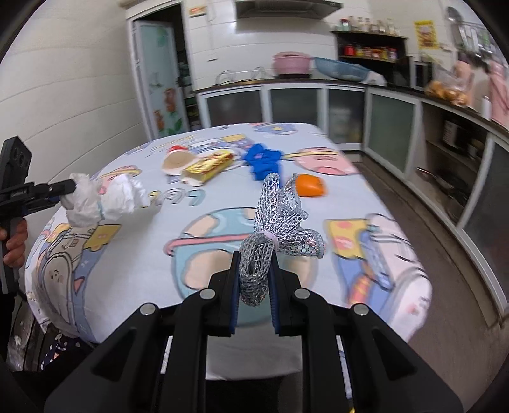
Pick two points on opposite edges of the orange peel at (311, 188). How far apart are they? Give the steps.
Physical span ~ 3.8 cm
Endpoints: (311, 174), (311, 197)
Span in pixels = 197 - 174 = 23 px
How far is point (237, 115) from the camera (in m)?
1.404
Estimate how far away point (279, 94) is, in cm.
130.3
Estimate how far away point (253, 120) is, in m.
1.431
